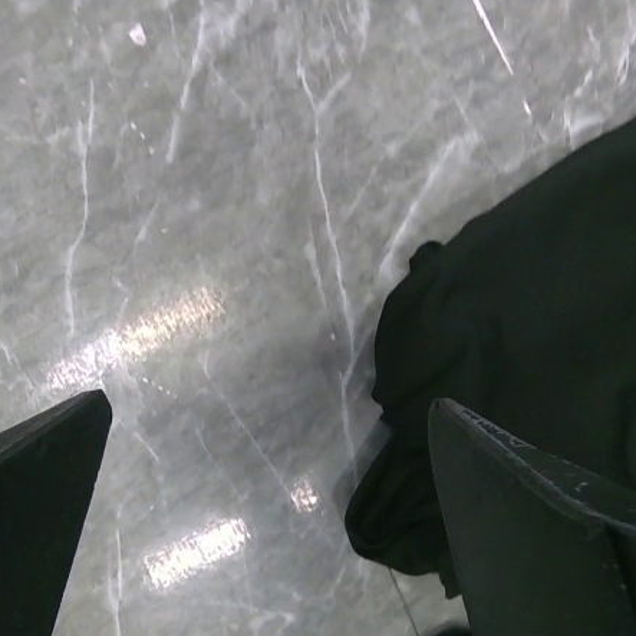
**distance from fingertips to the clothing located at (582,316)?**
The distance separating the clothing located at (582,316) from the fingertips is 221 mm.

